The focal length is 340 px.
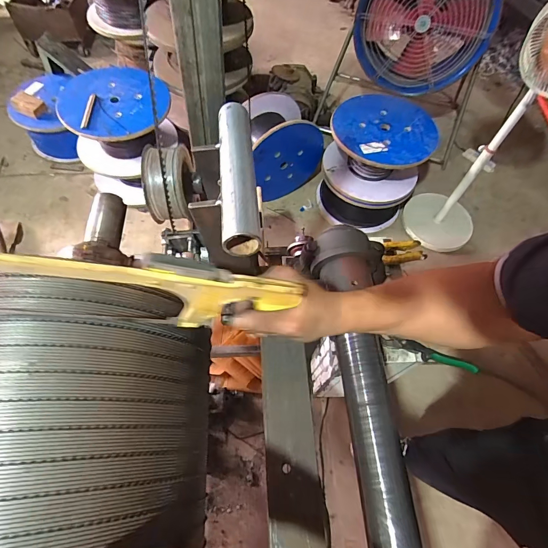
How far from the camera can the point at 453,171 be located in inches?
70.69

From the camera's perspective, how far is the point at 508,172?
1728 mm

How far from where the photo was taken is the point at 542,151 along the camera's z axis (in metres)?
1.779

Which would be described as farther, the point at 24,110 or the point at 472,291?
the point at 24,110

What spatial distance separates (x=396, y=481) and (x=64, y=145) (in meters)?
1.897

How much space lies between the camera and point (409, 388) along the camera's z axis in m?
1.273

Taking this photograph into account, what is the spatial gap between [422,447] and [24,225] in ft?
5.837

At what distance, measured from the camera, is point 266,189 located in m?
1.596

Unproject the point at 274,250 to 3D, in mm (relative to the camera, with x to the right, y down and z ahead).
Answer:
(1, -76, 1122)

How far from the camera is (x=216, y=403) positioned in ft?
3.853

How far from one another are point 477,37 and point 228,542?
2073 millimetres

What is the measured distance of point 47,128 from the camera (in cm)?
153.9

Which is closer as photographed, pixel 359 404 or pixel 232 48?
pixel 359 404

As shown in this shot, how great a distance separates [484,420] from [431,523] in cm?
45.0

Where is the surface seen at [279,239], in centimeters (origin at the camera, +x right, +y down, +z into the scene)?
(2.5, -15.6, 151.8)

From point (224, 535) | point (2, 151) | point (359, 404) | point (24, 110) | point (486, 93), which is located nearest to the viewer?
point (359, 404)

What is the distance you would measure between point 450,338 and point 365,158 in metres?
1.000

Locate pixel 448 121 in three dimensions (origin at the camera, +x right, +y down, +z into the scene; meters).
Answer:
(1.015, -0.888, 1.977)

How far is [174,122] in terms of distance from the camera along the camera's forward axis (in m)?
1.548

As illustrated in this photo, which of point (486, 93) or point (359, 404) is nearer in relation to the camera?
point (359, 404)

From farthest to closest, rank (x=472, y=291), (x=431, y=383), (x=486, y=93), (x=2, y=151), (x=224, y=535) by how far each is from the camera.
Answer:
(x=486, y=93) → (x=2, y=151) → (x=431, y=383) → (x=224, y=535) → (x=472, y=291)

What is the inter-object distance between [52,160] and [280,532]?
1.882 metres

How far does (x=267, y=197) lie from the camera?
5.403 feet
